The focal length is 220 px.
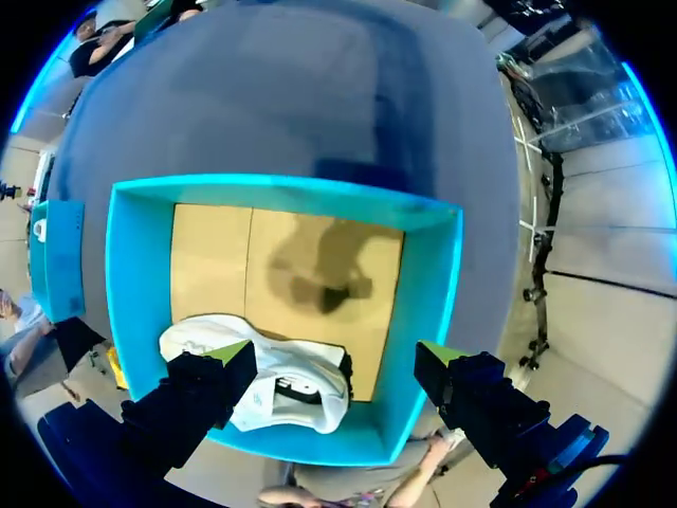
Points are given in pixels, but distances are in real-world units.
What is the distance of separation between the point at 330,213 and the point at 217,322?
8.71 inches

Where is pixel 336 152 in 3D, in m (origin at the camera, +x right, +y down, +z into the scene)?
(0.000, -0.150, 0.294)

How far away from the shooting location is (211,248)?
294mm

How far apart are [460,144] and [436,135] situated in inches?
1.86

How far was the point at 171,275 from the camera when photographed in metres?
0.295

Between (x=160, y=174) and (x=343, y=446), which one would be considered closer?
(x=343, y=446)

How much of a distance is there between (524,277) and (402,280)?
1.450 m

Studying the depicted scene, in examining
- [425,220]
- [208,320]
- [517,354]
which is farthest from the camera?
[517,354]

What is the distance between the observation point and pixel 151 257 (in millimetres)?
245

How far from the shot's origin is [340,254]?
300 mm

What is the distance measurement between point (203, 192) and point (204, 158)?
0.494 ft

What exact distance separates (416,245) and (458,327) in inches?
7.03

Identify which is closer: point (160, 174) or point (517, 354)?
point (160, 174)

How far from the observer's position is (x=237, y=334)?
26.7 cm

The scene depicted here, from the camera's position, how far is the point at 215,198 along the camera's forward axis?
9.19 inches

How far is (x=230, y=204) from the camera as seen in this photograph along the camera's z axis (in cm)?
28.1

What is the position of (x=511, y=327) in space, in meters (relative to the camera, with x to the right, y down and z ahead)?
(1.205, 0.475, 1.144)

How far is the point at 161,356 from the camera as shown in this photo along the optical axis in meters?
0.257

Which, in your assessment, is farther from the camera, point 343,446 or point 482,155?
point 482,155

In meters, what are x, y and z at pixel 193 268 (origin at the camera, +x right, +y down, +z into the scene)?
(-0.223, 0.015, 0.295)

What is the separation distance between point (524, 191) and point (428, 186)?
1420 millimetres

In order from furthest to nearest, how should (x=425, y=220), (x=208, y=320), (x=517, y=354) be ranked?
1. (x=517, y=354)
2. (x=208, y=320)
3. (x=425, y=220)

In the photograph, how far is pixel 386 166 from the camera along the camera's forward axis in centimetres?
29.7
